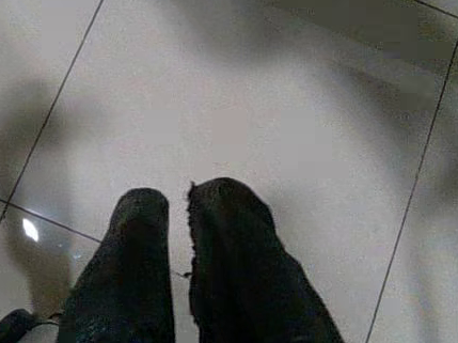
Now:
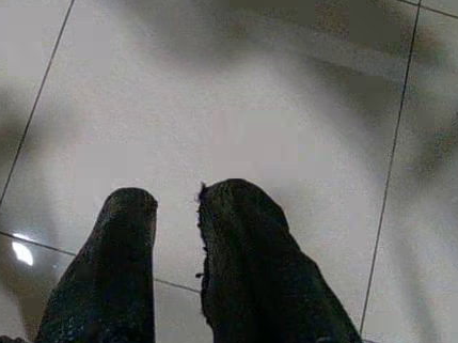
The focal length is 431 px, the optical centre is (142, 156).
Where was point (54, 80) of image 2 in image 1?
[84, 61]
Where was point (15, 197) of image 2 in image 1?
[34, 173]
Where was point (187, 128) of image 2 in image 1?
[212, 123]
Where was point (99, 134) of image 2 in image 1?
[124, 119]
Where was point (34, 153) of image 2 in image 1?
[57, 132]
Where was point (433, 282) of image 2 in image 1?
[444, 304]
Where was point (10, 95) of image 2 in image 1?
[39, 72]
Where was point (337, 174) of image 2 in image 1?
[359, 185]
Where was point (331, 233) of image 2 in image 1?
[345, 243]
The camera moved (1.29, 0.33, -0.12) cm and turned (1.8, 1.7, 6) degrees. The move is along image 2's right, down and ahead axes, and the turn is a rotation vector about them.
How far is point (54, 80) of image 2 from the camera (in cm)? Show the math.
Same point in image 1: (84, 61)
Lens distortion: small
With the camera's turn undone = (84, 61) rotated by (-1.8, -1.7, -6) degrees = (62, 82)
Parallax in x = 62 − 54 = 8 px, too small to triangulate
Depth ≈ 66.5 cm
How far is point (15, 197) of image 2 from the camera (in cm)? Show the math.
Same point in image 1: (34, 173)
Lens distortion: small
With the camera's turn undone = (34, 173) rotated by (-1.8, -1.7, -6) degrees = (23, 199)
Parallax in x = 23 − 15 = 8 px, too small to triangulate
Depth ≈ 63.0 cm
